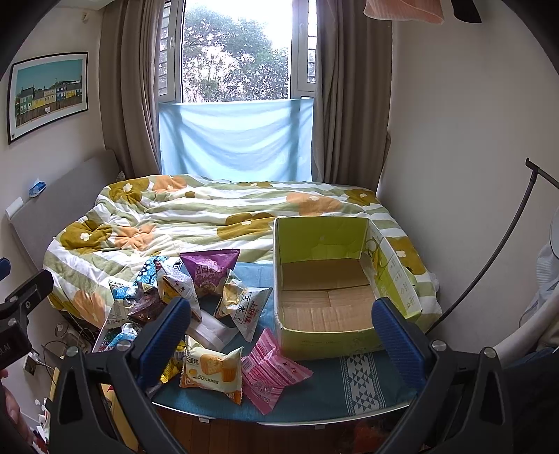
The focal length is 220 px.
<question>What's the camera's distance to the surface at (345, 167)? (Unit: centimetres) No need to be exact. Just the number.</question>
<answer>147</answer>
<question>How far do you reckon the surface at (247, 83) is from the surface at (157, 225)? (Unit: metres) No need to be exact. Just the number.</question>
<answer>1.17</answer>
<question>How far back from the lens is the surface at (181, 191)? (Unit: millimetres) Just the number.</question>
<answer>1199</answer>
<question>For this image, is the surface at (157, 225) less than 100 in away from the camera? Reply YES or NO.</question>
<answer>YES</answer>
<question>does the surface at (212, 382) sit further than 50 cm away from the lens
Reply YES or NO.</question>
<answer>NO</answer>
